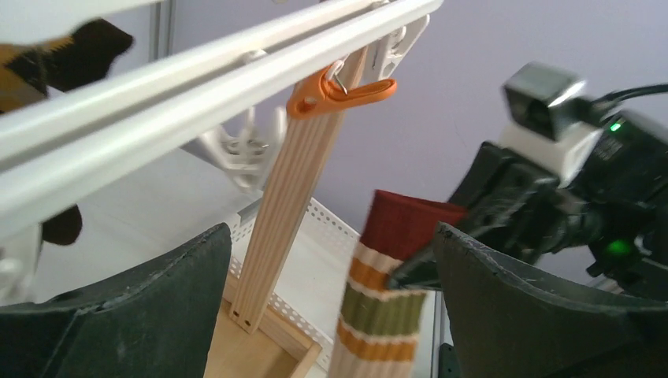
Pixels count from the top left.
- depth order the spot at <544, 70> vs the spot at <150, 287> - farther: spot at <544, 70>
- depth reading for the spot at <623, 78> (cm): 51
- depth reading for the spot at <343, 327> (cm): 26
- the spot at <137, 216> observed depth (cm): 57
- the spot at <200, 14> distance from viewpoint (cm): 62
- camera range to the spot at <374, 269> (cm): 23
